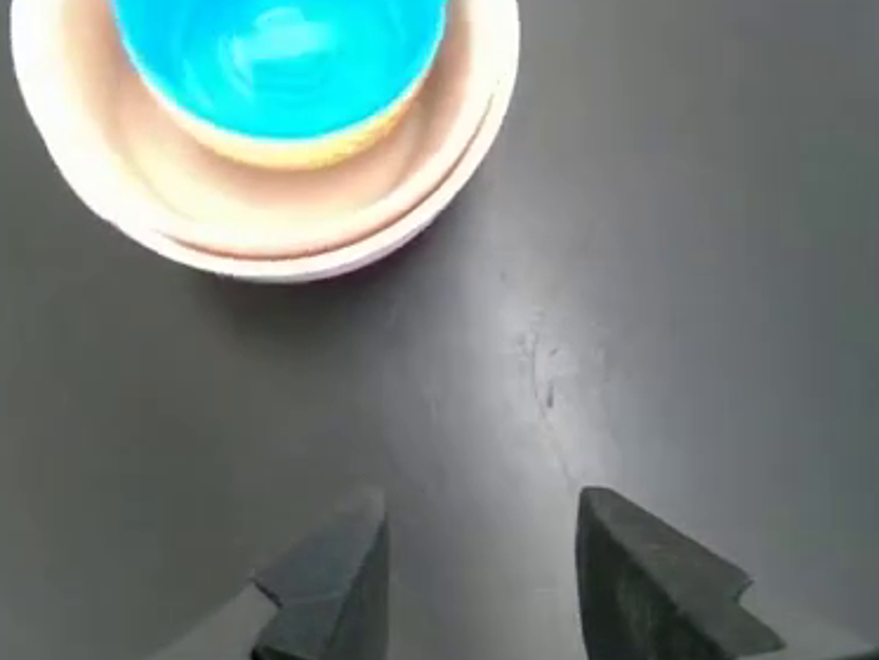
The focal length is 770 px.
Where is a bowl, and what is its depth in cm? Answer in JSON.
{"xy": [281, 50], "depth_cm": 29.8}
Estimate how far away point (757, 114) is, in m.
0.40
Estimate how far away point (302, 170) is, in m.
0.31
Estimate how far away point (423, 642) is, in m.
0.36
